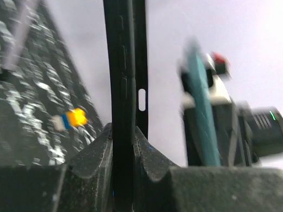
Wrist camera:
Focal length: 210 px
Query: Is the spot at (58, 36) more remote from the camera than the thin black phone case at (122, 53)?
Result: Yep
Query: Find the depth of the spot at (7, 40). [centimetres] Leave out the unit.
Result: 39
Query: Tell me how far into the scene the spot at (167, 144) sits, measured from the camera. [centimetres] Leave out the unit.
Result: 73
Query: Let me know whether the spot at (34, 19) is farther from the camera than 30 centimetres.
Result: Yep
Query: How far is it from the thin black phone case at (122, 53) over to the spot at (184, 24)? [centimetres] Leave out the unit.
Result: 51
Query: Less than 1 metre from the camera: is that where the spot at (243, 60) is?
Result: Yep
